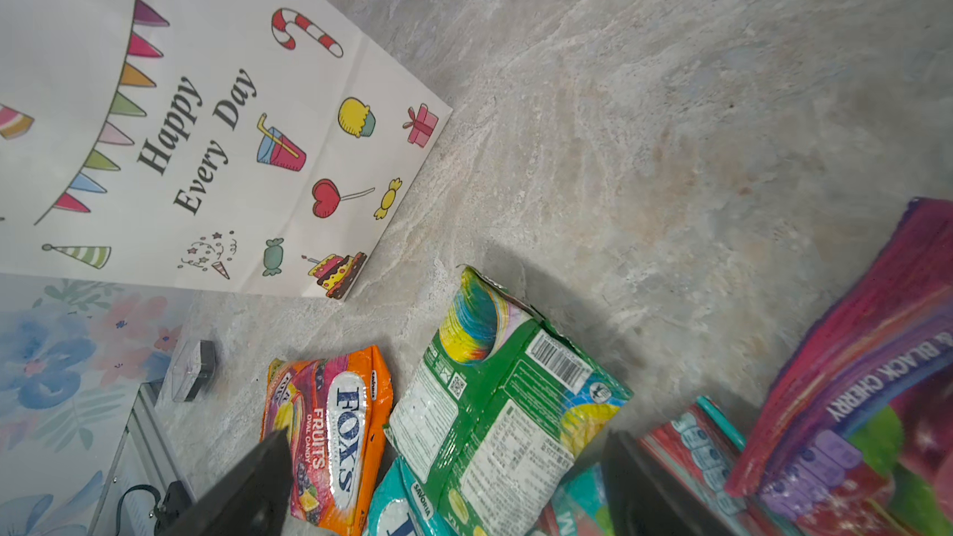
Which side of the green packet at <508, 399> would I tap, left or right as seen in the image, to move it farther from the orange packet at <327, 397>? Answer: left
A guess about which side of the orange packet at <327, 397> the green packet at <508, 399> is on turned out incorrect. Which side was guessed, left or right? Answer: left
